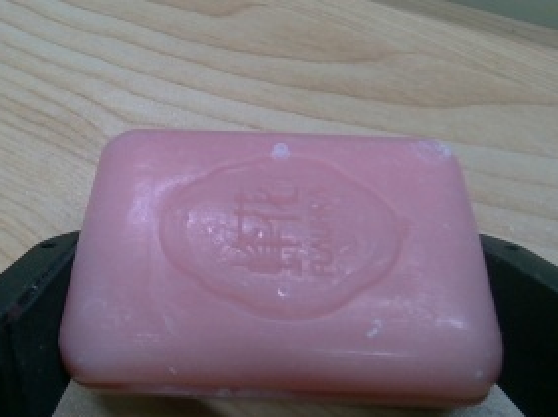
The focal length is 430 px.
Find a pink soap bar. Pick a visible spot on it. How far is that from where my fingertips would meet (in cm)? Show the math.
Where the fingertips would meet: at (269, 263), depth ≈ 11.2 cm
Pink soap bar: at (280, 277), depth ≈ 7.2 cm
Forward = object depth − fingertip depth = 7.2 − 11.2 = -4.0 cm
Right of the fingertips ≈ -0.1 cm
Down from the fingertips ≈ 0.0 cm
Distance = √(forward² + right² + down²) = √((-4.0)² + (-0.1)² + 0.0²) = 4.0 cm
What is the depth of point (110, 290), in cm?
7.3
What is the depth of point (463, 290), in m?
0.071
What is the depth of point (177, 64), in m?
0.139
